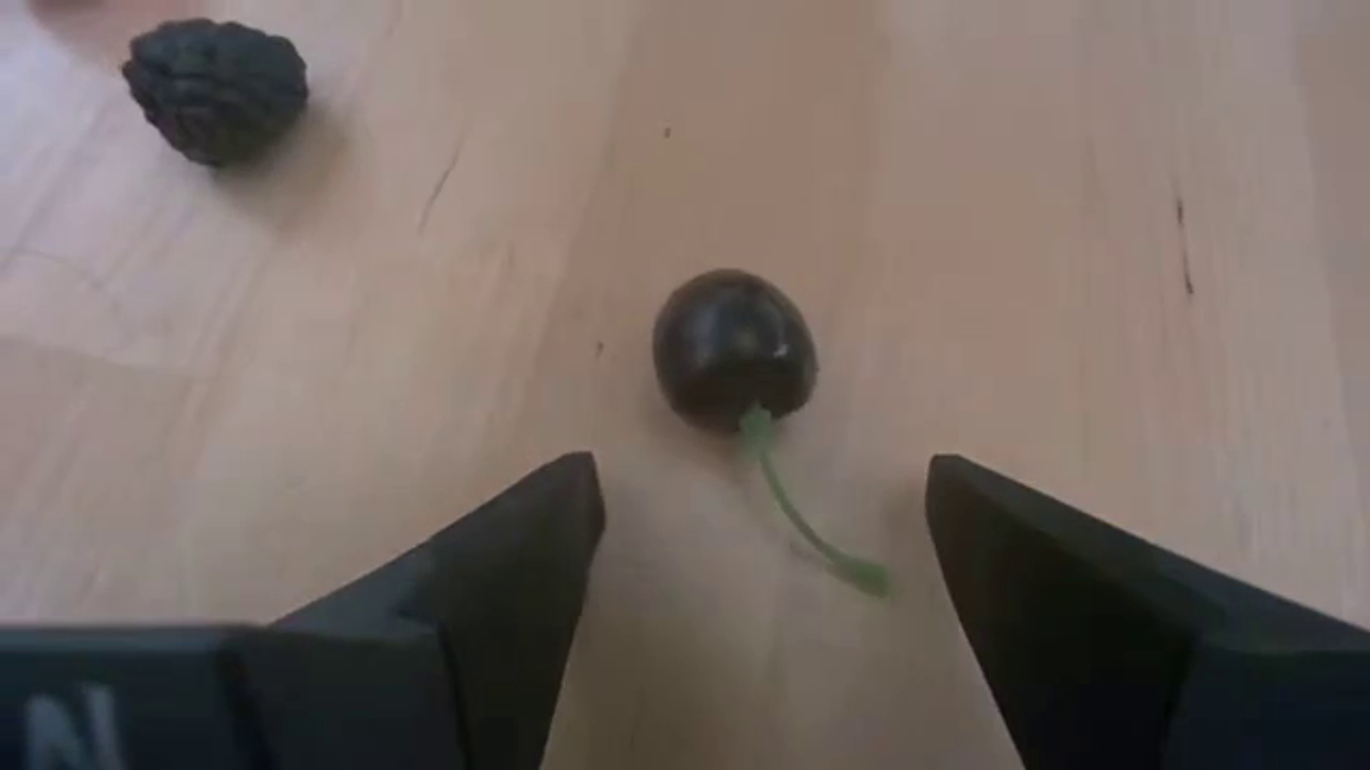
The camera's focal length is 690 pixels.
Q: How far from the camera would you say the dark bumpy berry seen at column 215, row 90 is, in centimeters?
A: roughly 11.4 centimeters
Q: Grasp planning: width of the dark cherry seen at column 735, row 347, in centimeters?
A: roughly 2.3 centimeters
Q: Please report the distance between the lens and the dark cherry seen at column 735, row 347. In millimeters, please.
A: roughly 98 millimeters
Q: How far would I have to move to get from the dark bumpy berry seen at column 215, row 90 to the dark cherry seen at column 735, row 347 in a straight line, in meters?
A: roughly 0.097 meters
